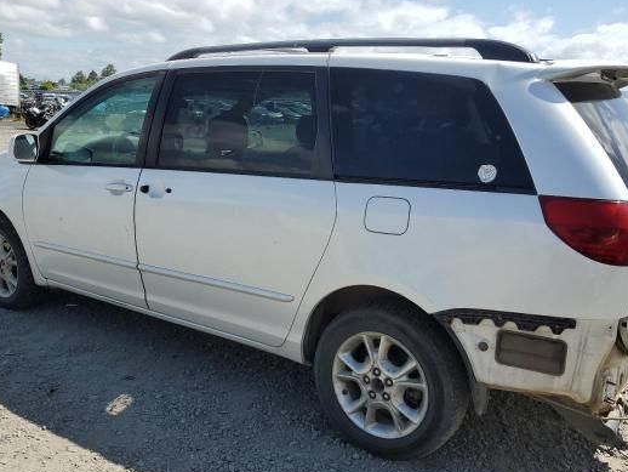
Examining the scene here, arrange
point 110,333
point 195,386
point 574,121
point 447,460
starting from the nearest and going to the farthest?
point 574,121
point 447,460
point 195,386
point 110,333

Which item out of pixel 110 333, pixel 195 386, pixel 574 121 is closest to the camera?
pixel 574 121

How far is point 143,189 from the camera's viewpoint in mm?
3383

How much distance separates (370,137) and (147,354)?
2.13 m

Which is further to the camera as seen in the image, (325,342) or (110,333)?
(110,333)

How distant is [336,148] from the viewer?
2.78 metres

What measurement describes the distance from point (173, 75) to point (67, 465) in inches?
85.5

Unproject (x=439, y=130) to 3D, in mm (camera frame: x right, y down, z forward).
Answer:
(547, -460, 2523)

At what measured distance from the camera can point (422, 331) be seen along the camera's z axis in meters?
2.55

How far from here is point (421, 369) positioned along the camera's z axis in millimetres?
2580

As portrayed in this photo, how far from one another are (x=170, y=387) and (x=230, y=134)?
59.3 inches

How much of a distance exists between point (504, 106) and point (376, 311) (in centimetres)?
105

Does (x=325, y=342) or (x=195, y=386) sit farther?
(x=195, y=386)

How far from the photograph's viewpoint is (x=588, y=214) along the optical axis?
2173 millimetres

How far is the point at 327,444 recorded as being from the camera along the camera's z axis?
9.53ft

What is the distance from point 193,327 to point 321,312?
0.94 m

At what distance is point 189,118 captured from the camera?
336 centimetres

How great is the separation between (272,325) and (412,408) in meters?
0.82

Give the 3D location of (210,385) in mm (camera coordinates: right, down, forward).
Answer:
(-612, 881, 3437)

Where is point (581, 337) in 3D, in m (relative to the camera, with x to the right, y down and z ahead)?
(1.04, 0.40, 2.25)

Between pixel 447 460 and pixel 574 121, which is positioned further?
pixel 447 460

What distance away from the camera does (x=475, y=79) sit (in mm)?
2478

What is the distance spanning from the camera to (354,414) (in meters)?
2.85
